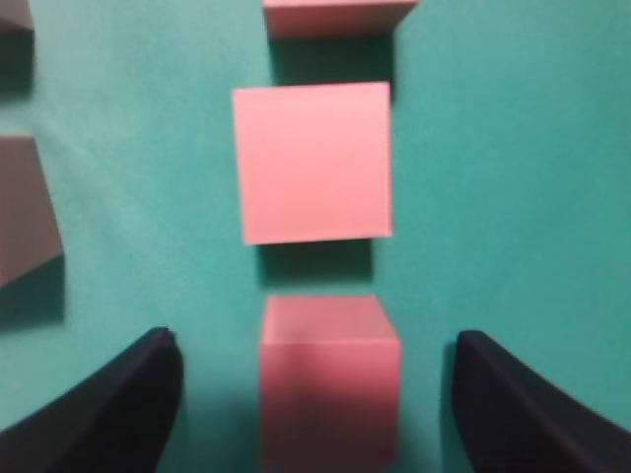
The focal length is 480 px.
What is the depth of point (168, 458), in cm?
13.6
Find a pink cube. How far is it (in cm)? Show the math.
Location: (329, 349)
Opposite edges: (260, 384), (398, 384)
Size in pixels = 398 - 260 = 138 px
Physical size: about 2.9 cm
Distance = focal length * physical size / size in pixels = 480 * 2.9 / 138 = 10.1 cm
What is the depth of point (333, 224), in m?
0.098
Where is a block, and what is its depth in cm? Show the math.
Location: (314, 142)
Opposite edges: (310, 86), (319, 239)
Size in pixels = sqrt((319 - 310)^2 + (239 - 86)^2) = 153 px
Physical size: about 3.0 cm
Distance = focal length * physical size / size in pixels = 480 * 3.0 / 153 = 9.4 cm
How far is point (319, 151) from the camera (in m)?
0.095
